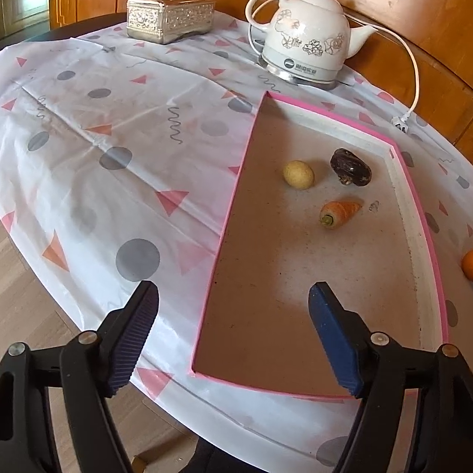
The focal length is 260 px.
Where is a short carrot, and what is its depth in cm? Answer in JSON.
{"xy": [340, 212], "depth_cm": 19.8}
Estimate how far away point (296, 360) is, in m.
0.142
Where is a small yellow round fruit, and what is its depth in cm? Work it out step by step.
Position in the image: (298, 174)
Endpoints: (282, 175), (314, 175)
Apparent size = 314 - 282 = 32 px
True size ≈ 2.8 cm
Distance from the camera = focal length * true size / apparent size = 260 * 2.8 / 32 = 22.8 cm
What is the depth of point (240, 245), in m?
0.184
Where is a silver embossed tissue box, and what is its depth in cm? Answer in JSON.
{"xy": [171, 16], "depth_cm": 38.6}
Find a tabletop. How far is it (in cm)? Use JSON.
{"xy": [85, 139], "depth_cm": 22.1}
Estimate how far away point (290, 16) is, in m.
0.329
